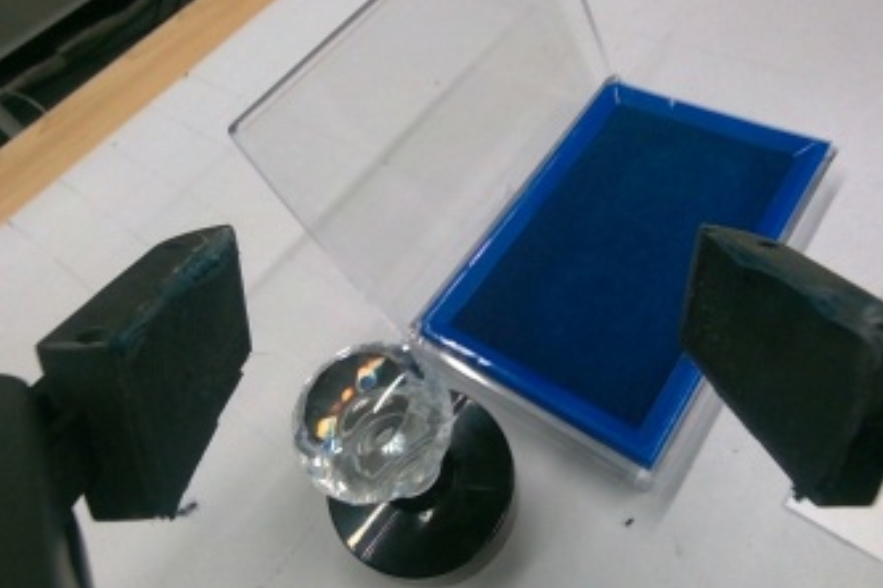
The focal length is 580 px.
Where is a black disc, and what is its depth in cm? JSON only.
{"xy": [428, 536], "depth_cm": 14.7}
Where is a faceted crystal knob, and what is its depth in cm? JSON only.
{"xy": [375, 411], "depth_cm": 11.9}
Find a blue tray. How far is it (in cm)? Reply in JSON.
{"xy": [552, 313], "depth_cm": 18.4}
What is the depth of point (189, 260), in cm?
8.6
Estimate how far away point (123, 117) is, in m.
0.34
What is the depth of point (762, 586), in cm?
14.7
